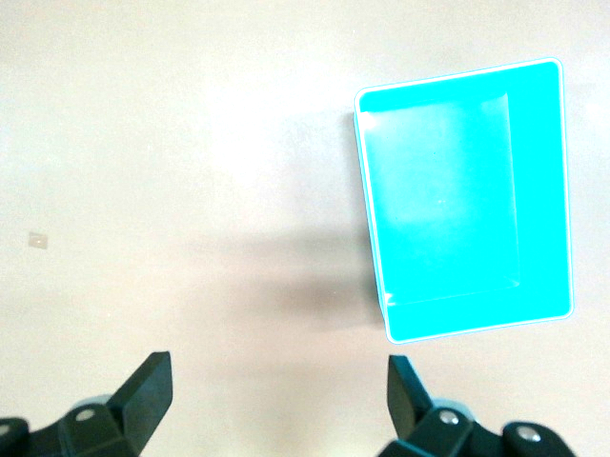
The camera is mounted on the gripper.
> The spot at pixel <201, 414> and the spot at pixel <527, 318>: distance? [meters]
about 0.514 m
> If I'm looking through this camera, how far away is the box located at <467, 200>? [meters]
about 0.546 m
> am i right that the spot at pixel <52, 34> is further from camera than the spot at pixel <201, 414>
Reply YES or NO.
NO
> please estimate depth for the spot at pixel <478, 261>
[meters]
about 0.560 m
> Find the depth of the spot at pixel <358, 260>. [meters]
about 0.561 m
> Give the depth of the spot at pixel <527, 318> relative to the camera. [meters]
about 0.480 m
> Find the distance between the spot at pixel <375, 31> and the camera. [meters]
about 0.513 m
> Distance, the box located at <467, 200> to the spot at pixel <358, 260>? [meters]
about 0.184 m
